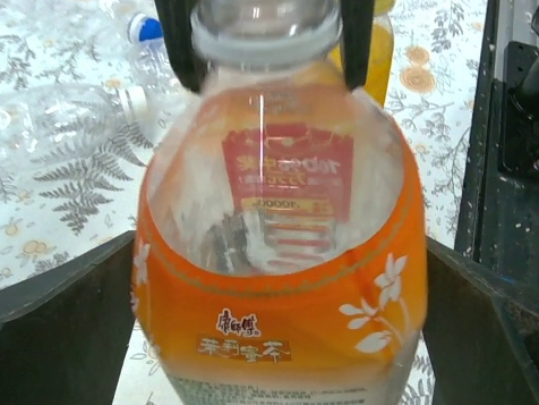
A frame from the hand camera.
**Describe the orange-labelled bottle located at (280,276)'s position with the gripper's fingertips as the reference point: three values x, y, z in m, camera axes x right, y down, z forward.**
(0.001, 0.000, -0.056)

